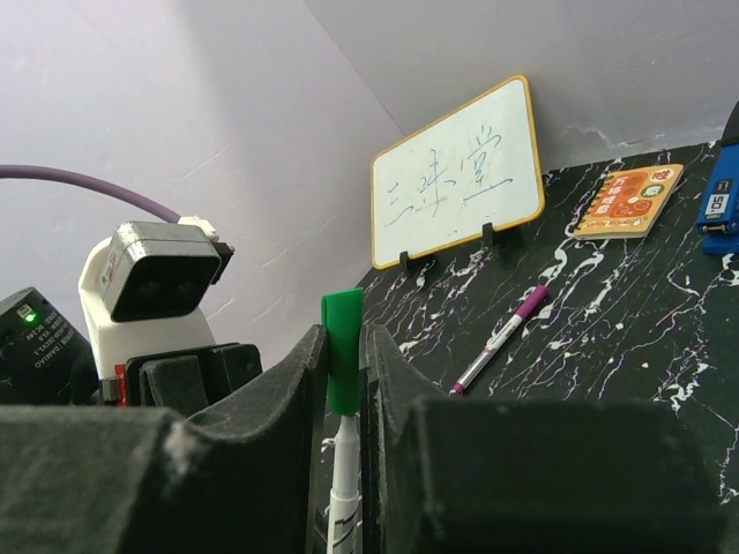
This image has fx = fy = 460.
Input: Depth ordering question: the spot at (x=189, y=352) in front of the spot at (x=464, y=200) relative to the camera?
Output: Yep.
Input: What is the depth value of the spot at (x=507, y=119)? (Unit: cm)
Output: Close to 60.4 centimeters.
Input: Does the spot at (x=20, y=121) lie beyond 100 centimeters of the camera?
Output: Nope.
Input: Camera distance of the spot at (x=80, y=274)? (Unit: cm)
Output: Close to 65.4 centimeters.
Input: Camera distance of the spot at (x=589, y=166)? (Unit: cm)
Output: 59.6 centimeters, roughly.
